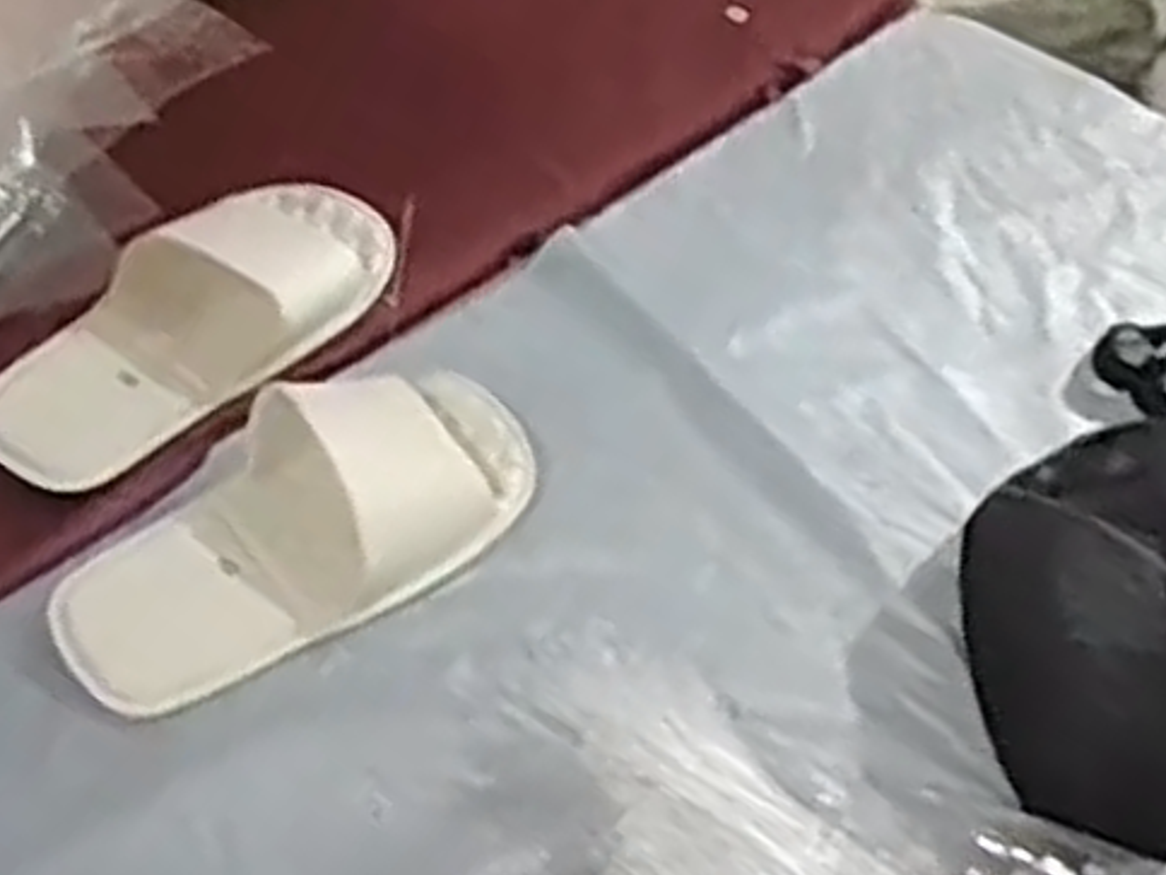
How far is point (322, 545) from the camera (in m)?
0.689
